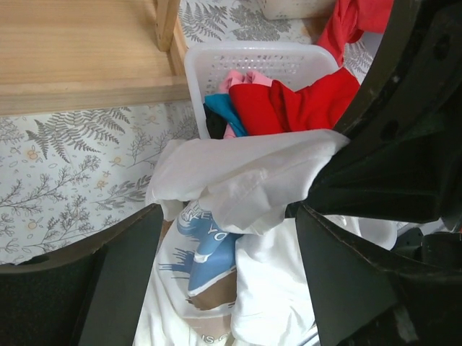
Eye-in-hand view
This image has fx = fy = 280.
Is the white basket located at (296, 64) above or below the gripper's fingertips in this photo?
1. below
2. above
2
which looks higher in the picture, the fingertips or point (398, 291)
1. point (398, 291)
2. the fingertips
2
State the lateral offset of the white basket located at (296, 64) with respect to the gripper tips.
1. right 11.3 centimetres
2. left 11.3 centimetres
1
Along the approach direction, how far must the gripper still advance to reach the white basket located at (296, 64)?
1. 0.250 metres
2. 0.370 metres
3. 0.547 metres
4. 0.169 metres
2
